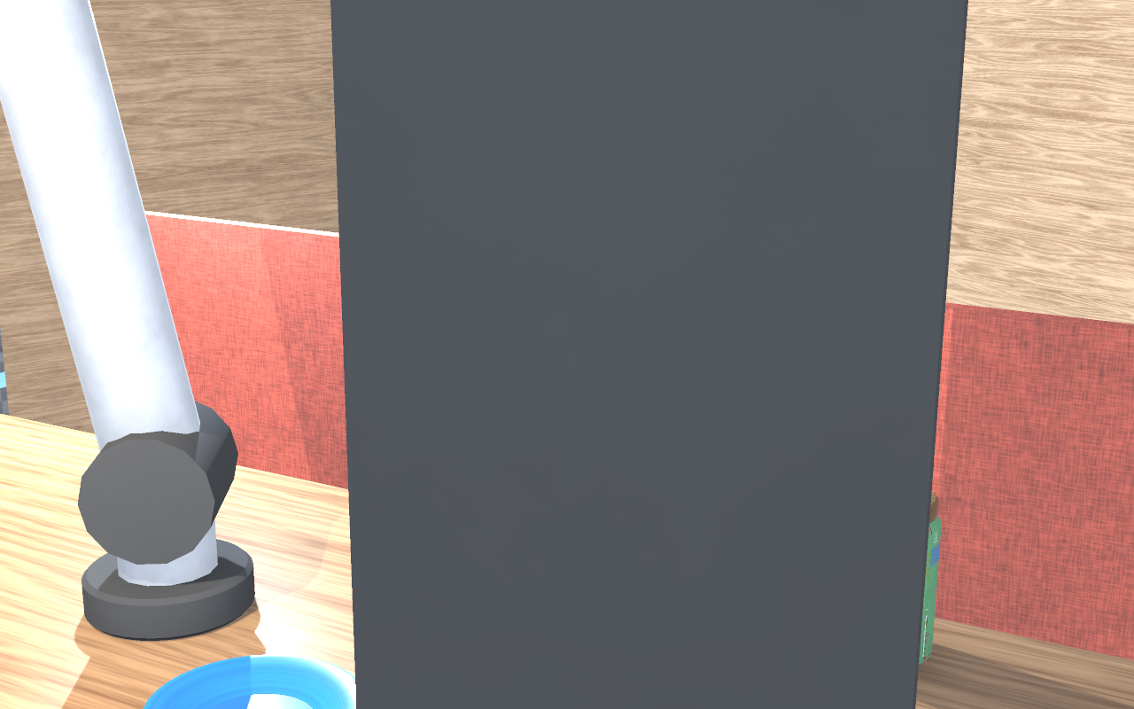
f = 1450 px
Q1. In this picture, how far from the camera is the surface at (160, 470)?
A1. about 1094 mm

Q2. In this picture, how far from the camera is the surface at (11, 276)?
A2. about 3477 mm

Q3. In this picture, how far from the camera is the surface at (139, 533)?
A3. about 1106 mm

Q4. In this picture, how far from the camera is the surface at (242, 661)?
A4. about 1052 mm

